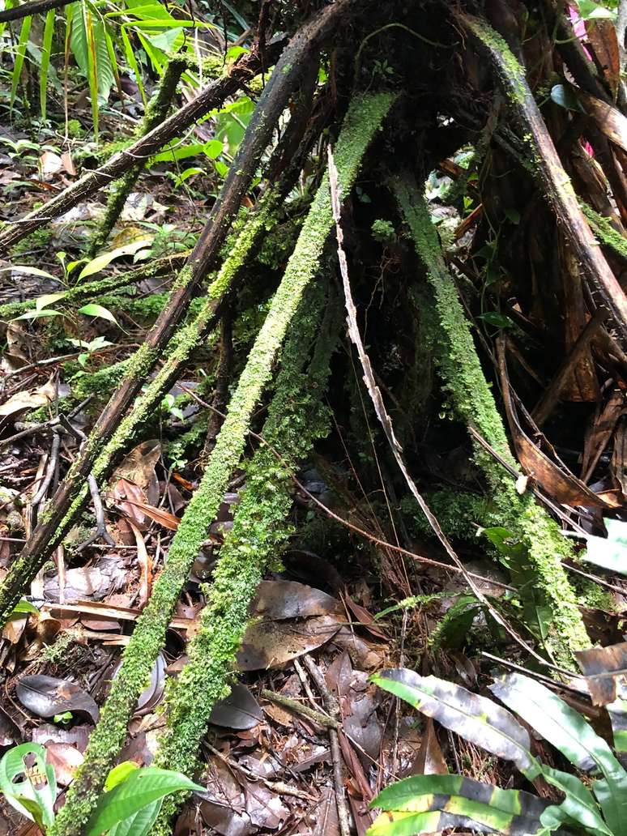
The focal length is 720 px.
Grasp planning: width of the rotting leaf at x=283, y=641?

6.8 cm

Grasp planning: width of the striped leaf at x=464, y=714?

5.2 cm

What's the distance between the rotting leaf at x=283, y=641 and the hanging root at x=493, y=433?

47.9 cm

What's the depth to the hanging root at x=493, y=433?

112.1 cm

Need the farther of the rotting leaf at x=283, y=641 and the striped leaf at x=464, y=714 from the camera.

the rotting leaf

